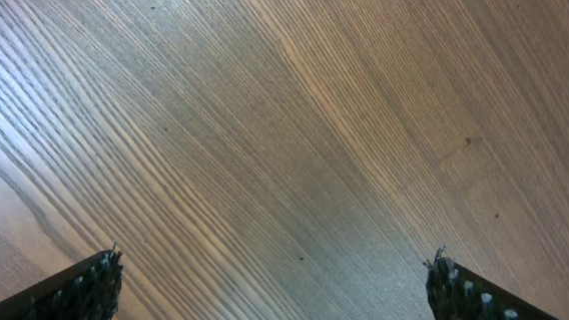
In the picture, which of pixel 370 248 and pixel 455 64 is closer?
pixel 455 64

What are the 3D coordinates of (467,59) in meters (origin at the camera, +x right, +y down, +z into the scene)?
(0.150, -0.082, 0.265)

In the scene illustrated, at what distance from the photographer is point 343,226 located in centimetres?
29.3

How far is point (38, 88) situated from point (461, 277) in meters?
0.29

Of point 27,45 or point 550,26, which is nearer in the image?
point 27,45

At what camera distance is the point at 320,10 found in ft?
0.80

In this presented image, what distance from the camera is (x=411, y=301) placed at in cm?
32.3

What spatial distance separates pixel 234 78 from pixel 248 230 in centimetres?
12.9

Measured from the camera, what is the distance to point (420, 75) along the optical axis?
0.27 metres

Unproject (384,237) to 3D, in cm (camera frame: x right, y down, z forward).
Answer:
(9.1, 7.1, 30.0)

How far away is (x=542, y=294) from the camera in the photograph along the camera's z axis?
13.28 inches

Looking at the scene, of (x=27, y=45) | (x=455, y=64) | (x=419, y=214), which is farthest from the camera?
(x=419, y=214)

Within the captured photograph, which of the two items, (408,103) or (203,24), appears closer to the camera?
(203,24)

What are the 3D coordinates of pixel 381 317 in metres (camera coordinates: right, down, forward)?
(0.096, 0.156, 0.324)

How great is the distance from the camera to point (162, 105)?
250 mm

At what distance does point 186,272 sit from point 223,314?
0.184ft

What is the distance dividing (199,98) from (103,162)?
93 mm

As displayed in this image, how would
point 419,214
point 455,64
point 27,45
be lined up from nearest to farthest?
point 27,45 → point 455,64 → point 419,214

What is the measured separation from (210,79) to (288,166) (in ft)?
0.30

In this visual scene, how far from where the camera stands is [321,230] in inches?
11.49

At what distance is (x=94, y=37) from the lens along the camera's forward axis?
0.23 metres

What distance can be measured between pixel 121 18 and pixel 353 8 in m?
0.17

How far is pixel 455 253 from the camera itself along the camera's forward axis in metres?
0.31
